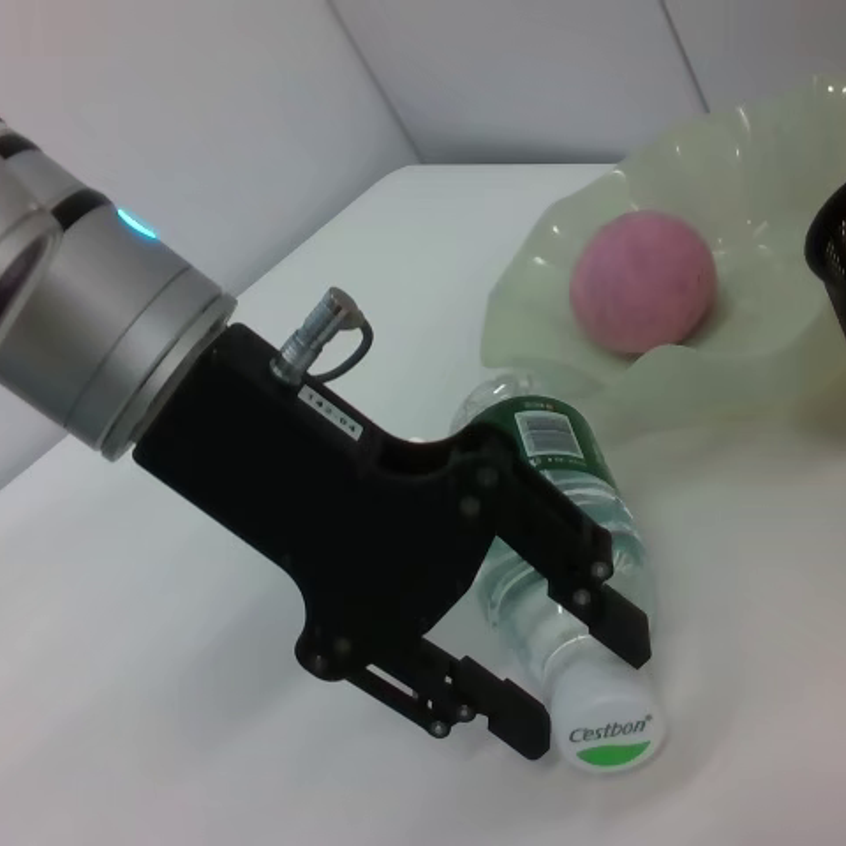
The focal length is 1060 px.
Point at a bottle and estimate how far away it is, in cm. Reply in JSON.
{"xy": [550, 450], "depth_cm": 39.1}
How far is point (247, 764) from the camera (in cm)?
43.5
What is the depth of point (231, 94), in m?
0.863
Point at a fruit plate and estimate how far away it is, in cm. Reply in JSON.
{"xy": [753, 177], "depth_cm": 52.6}
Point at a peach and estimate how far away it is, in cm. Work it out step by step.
Pixel: (645, 281)
Opposite edges: (571, 304), (712, 259)
Span in the image = √((712 - 571)² + (304 - 259)²) = 148 px
True span ≈ 6.6 cm
Depth = focal length × true span / span in the image = 1060 × 6.6 / 148 = 47.3 cm
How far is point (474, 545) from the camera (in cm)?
28.1
